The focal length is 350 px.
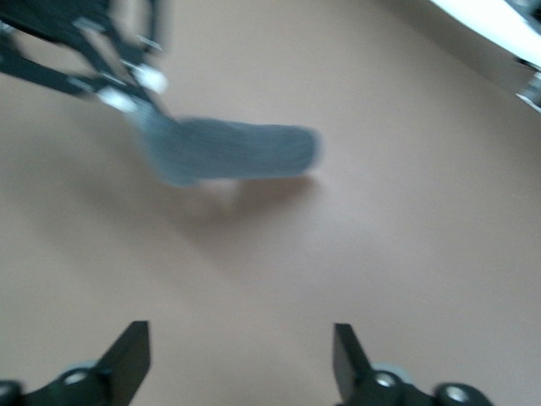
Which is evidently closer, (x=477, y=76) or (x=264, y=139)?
(x=264, y=139)

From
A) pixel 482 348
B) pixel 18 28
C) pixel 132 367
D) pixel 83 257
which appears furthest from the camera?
pixel 83 257

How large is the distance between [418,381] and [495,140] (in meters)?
0.358

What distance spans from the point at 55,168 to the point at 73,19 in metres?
0.365

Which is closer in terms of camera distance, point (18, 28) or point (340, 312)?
point (18, 28)

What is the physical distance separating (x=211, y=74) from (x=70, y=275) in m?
0.387

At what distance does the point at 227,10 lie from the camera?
60.4 centimetres

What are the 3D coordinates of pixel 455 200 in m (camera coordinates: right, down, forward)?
(0.264, -0.004, 0.501)

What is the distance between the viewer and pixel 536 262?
1.553ft

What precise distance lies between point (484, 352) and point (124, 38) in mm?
546

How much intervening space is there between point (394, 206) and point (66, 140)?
53.0 cm

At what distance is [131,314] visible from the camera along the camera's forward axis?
50.5 cm

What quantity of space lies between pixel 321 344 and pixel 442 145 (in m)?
0.337

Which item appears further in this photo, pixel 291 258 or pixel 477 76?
pixel 477 76

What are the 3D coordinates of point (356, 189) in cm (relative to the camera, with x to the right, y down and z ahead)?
(12.6, -2.0, 51.7)

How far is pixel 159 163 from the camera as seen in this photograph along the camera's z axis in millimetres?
346

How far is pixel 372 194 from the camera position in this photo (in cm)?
51.4

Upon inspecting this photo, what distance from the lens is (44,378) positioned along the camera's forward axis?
495 millimetres

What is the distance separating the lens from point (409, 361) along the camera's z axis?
1.513 ft

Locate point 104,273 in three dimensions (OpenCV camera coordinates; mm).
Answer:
(-248, 106, 520)

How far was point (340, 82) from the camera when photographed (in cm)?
55.6

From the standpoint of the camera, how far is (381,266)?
49.1 centimetres

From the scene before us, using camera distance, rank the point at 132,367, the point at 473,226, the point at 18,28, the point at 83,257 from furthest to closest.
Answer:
the point at 83,257, the point at 473,226, the point at 18,28, the point at 132,367
